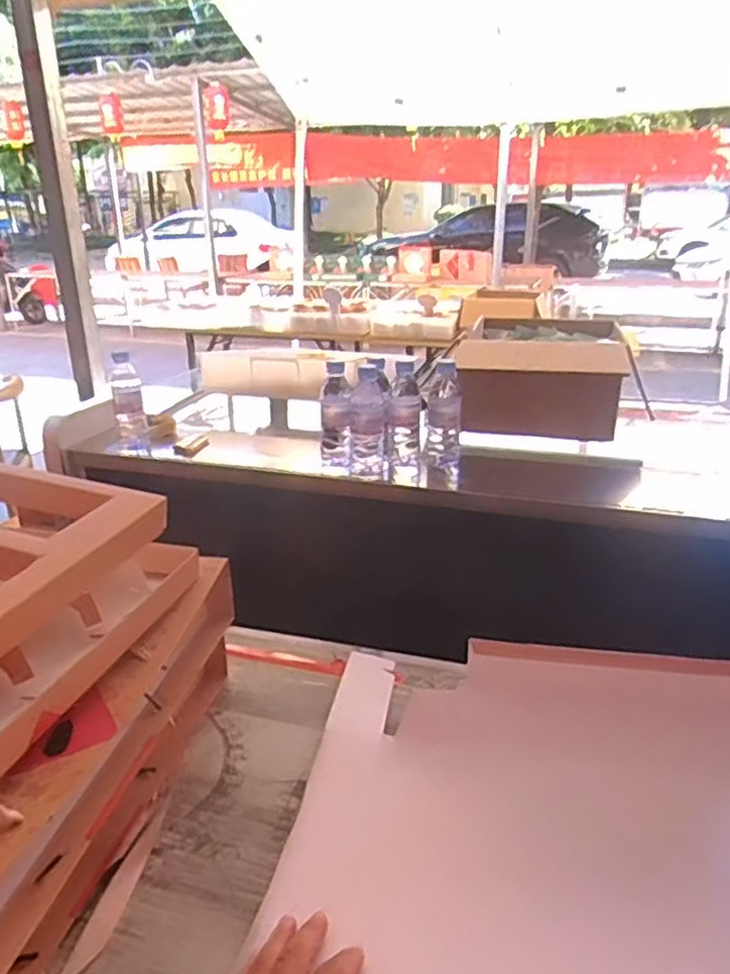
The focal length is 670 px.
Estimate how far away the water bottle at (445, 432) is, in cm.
116.8
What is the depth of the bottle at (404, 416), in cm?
118.2
